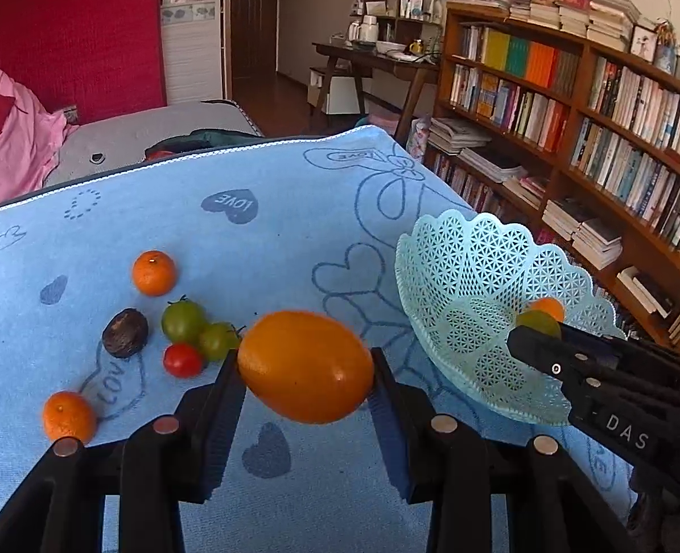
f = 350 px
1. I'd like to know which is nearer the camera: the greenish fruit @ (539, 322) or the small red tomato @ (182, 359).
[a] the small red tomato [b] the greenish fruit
b
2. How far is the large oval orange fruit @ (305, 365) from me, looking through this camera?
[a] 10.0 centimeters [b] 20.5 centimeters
a
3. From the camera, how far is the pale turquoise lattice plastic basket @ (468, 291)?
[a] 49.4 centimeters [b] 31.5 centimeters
b
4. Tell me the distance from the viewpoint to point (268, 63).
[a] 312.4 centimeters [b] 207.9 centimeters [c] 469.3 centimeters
c
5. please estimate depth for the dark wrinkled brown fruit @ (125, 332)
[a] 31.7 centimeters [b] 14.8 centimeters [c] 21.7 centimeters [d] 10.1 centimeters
c
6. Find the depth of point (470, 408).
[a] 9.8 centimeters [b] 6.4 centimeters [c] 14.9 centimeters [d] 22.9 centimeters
d
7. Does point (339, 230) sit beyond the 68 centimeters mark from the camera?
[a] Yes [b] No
b
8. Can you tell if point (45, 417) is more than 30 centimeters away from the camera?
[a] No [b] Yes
a
